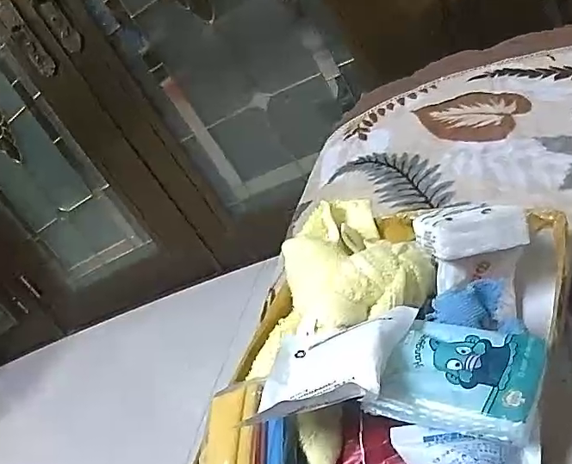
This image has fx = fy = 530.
Would you say point (389, 390) lies more than 0.1 m from where the camera is?
Yes

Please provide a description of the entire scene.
A yellow-edged container filled with assorted soft items and packets rests on a cloth printed with leaves. Behind it stand dark wooden panels fitted with decorative glass, and a plain pale surface is visible at the lower left.

Compute the depth of the yellow towel seen at (350, 278) in camera coordinates.
0.29 m

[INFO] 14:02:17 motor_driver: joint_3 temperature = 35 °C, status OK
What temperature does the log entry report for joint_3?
35 °C

If you measured straight from the yellow-rimmed shallow box seen at (562, 269) to the yellow towel seen at (350, 278) with a ruler, what would you get?
0.12 m

Estimate the distance between the camera and the yellow-rimmed shallow box seen at (562, 269).
0.27 m

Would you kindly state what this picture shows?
The picture shows a container holding cloths and packets on a leaf-patterned fabric, with dark wood and glass panels in the background.

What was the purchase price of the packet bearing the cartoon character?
The price cannot be determined from the photo.

